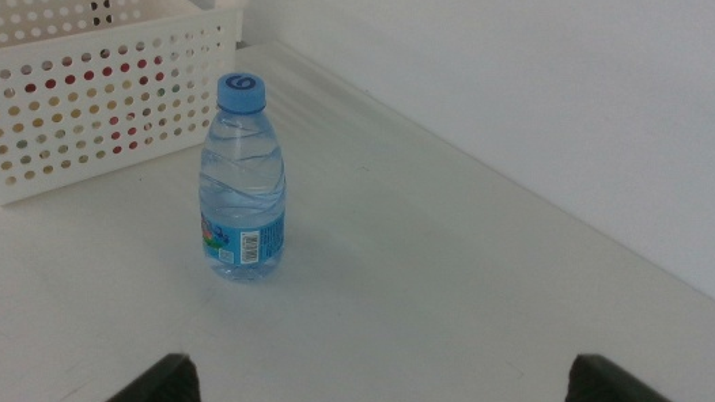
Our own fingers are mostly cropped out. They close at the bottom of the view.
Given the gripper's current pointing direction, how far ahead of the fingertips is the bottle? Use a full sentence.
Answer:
The bottle lies ahead of the gripper tips, along the gripper axis, by 0.314 m.
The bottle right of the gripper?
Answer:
nope
